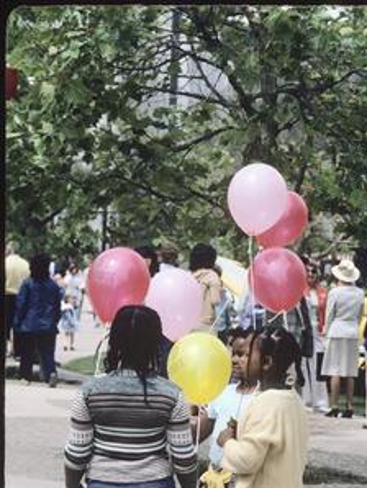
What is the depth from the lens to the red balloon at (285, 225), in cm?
1294.3
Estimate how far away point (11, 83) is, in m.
11.700
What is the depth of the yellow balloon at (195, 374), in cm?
1102.4
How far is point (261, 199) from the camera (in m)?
12.277
